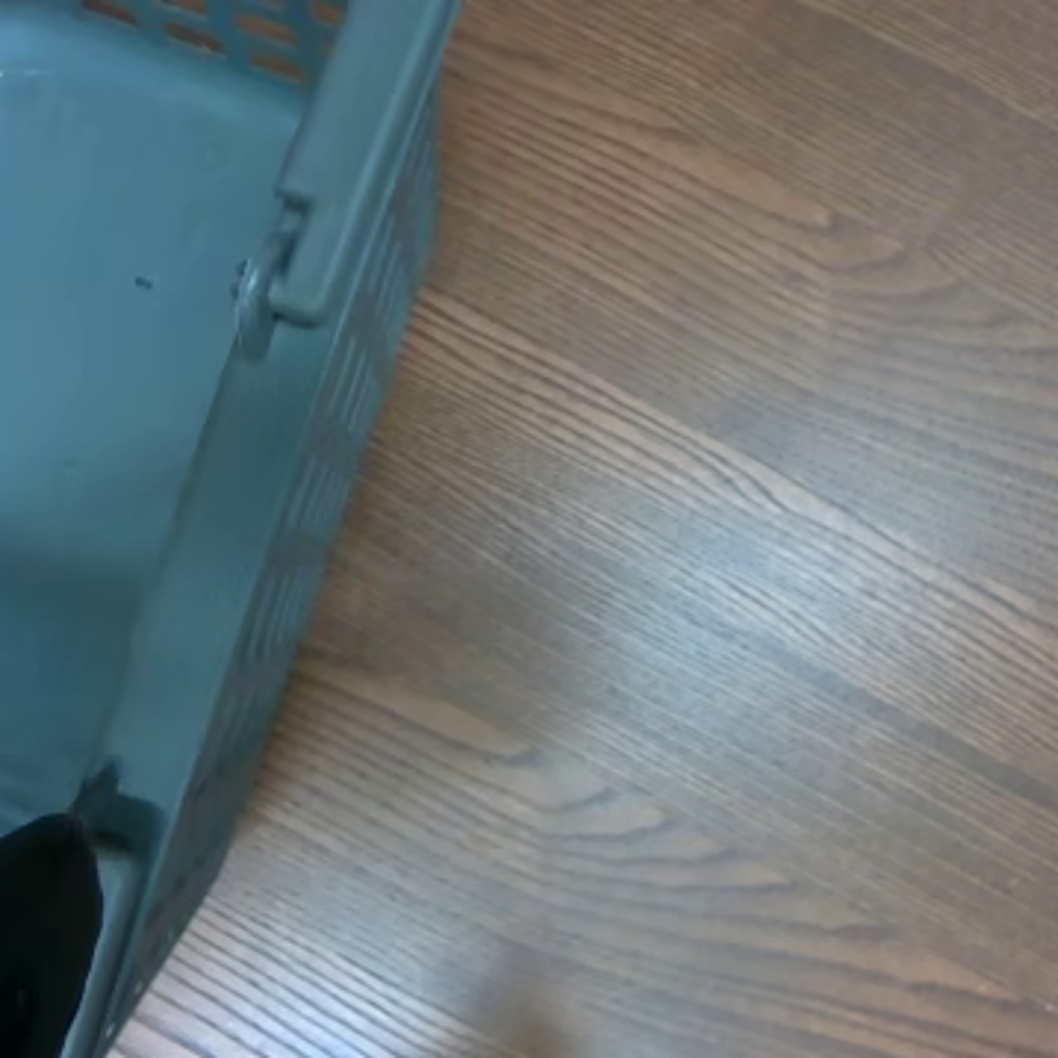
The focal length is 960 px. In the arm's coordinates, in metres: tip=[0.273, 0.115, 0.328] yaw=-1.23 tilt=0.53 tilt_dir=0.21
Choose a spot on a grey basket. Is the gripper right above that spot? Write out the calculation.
Grey basket: pixel (36, 225)
Spot straight below the gripper: (527, 657)
Offset right in the image ≈ -0.217 m
Offset up in the image ≈ 0.185 m
Image right, in the arm's axes = (cos(yaw), sin(yaw)) = (cos(-1.23), sin(-1.23)) = (0.334, -0.942)
Image up, in the arm's axes = (-sin(yaw), cos(yaw)) = (0.942, 0.334)
Move = offset right * image right + offset up * image up = -0.217 * (0.334, -0.942) + 0.185 * (0.942, 0.334) = (0.102, 0.266) m
Goal = tip + move = (0.273, 0.115) + (0.102, 0.266) = (0.375, 0.381) m
Length of the move = sqrt(0.102^2 + 0.266^2) = 0.285 m
Lined up (within 0.02 m)? 0.285 >= 0.02, so no
